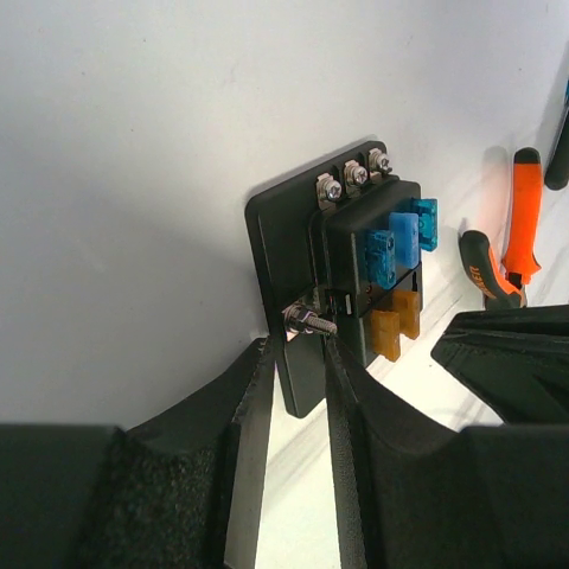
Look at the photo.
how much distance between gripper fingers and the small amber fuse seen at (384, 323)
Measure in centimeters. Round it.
about 4 centimeters

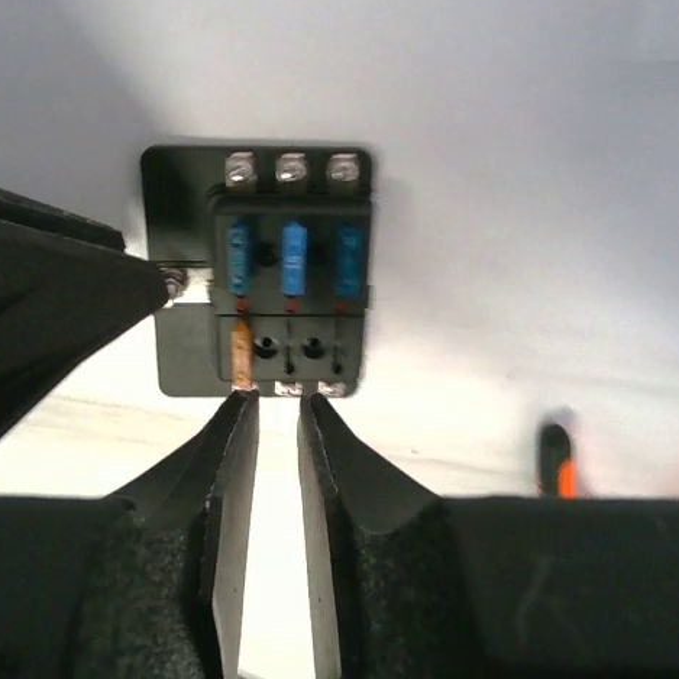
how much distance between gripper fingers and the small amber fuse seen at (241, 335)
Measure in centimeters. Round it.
about 3 centimeters

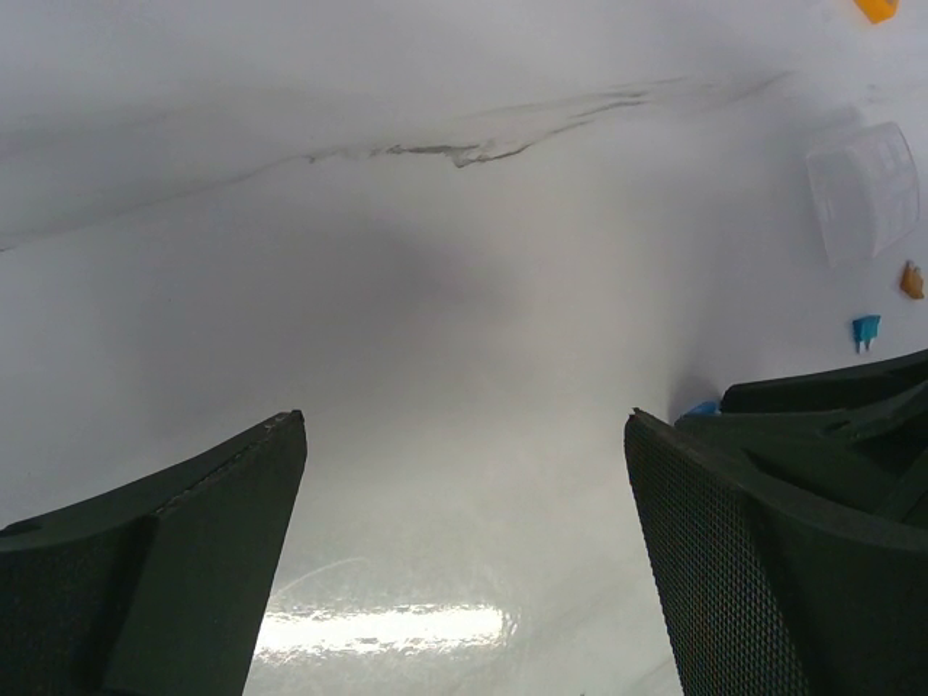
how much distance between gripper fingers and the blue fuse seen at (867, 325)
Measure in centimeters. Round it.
about 27 centimeters

